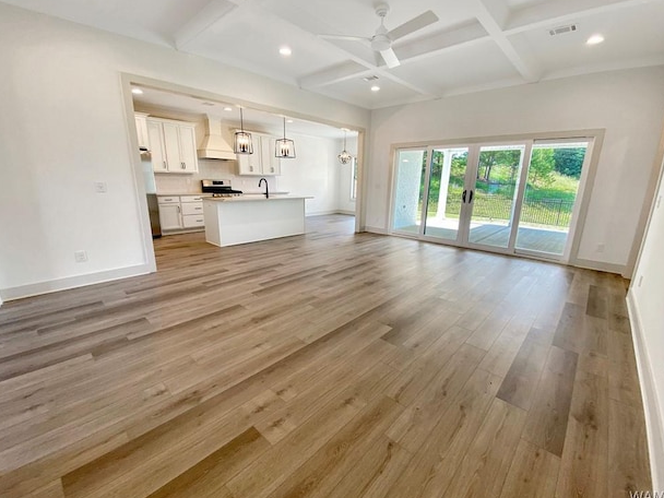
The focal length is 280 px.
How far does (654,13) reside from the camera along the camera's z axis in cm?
272

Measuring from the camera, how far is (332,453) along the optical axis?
53.0 inches

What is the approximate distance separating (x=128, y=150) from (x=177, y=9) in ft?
5.44

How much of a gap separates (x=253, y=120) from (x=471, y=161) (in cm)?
560

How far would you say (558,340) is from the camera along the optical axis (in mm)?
2322

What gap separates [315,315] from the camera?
2.71m

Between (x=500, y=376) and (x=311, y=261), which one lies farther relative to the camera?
(x=311, y=261)

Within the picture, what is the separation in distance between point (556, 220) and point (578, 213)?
377 millimetres

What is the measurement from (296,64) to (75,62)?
8.79 ft

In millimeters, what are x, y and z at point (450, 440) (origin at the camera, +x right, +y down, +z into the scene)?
(605, 975, 1414)

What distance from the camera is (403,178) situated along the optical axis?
654 cm

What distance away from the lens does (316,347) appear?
218 cm

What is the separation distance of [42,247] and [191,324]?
7.01 ft

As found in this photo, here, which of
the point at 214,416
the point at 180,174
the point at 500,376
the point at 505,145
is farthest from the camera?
the point at 180,174

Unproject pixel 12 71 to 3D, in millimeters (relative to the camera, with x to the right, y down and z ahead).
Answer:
(-3078, -1712, 2772)

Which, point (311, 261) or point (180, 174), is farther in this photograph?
point (180, 174)

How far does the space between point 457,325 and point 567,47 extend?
3857 millimetres

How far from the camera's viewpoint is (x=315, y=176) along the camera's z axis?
33.2 ft

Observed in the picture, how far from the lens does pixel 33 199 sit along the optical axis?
302cm

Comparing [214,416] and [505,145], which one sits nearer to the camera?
[214,416]

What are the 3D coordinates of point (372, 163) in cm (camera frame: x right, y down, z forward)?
(101, -208, 680)

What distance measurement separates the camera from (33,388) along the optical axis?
1763 mm

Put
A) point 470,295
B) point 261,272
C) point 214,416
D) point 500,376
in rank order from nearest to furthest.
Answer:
point 214,416, point 500,376, point 470,295, point 261,272
